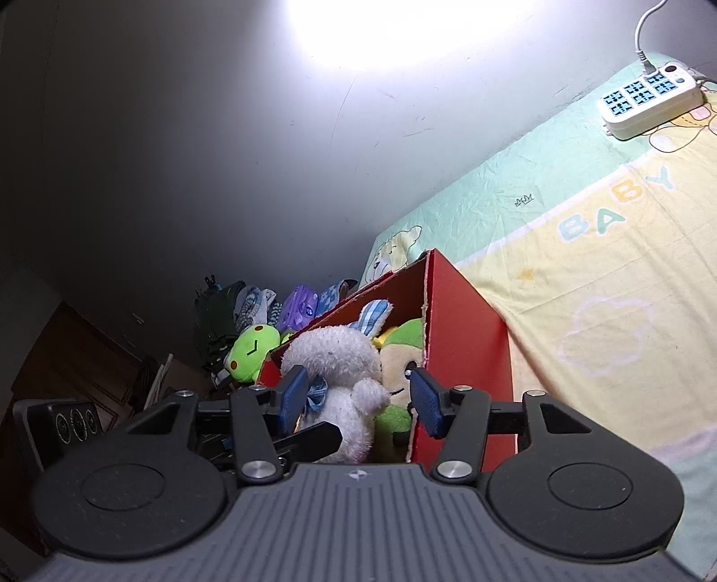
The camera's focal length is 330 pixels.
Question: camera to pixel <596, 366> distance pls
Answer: 212mm

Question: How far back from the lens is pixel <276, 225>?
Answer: 833mm

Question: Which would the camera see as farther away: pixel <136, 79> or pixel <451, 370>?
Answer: Pixel <136, 79>

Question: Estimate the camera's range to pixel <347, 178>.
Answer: 686mm

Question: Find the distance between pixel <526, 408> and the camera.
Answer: 76mm

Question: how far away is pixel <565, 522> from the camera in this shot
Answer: 38mm

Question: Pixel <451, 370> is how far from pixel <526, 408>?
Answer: 137mm

